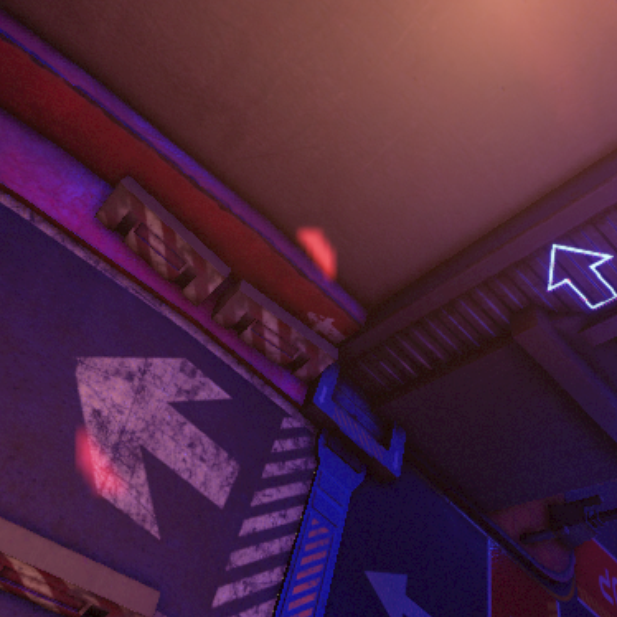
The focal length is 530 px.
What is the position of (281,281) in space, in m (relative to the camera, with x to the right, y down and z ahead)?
(-0.63, -0.53, 10.81)

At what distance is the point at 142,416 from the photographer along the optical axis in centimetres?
793

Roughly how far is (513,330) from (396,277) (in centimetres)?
235

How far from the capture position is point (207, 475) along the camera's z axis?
822 centimetres

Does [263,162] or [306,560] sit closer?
[306,560]

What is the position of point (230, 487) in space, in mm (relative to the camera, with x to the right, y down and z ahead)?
(-1327, 2963, 8427)

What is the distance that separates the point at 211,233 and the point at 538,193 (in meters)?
5.68

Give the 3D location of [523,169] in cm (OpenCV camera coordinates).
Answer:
(333, -219, 932)

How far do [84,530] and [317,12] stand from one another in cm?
813

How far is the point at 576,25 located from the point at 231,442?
7867mm

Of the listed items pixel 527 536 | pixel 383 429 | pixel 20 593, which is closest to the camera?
pixel 20 593

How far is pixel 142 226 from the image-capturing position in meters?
9.22

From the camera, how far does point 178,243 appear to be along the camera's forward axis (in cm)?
927

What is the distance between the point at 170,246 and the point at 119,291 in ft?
4.03

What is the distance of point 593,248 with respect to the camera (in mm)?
9262

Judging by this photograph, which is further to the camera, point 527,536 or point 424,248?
point 527,536

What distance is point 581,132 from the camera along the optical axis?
8873mm

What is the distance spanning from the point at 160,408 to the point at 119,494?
162cm

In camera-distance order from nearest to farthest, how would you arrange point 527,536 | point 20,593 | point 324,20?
point 20,593 < point 324,20 < point 527,536

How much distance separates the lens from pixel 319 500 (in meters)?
9.59

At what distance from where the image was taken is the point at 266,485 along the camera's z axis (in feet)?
29.5

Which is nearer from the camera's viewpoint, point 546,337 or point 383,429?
point 546,337

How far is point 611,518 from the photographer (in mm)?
14391
